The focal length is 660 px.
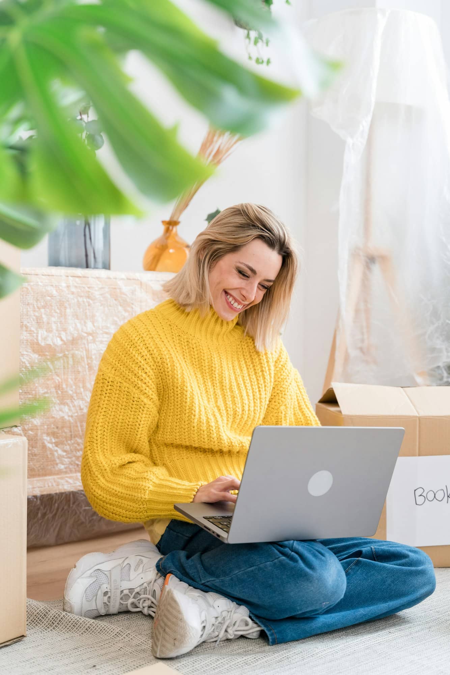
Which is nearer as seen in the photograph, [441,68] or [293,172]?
[441,68]

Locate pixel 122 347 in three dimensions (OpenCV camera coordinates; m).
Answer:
(-0.18, 0.02, 1.18)

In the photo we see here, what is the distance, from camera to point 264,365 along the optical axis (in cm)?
132

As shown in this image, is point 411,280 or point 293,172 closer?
point 411,280

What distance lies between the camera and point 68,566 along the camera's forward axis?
1401 mm

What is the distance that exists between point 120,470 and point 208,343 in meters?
0.30

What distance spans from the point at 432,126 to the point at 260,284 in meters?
0.80

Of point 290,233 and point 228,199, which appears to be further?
point 228,199

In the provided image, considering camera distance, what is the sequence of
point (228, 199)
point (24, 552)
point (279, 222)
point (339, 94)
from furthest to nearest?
point (228, 199), point (339, 94), point (279, 222), point (24, 552)

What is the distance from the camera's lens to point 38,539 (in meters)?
1.46

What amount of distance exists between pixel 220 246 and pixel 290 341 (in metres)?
1.12

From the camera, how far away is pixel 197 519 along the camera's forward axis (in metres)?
1.00

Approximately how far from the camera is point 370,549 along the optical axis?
1.19 m

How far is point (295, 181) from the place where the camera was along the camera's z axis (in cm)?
229

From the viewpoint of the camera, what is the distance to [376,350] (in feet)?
5.91

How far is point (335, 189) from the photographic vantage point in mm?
2221

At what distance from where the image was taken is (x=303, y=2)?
86.8 inches

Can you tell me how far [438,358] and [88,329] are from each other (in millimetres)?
913

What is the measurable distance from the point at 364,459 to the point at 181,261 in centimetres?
84

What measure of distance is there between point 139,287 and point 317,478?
74 cm

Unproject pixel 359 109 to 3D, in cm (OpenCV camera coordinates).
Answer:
(35, -59, 170)

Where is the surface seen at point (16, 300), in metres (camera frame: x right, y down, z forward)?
(-0.33, -0.06, 1.03)

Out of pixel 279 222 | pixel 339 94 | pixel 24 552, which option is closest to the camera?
pixel 24 552
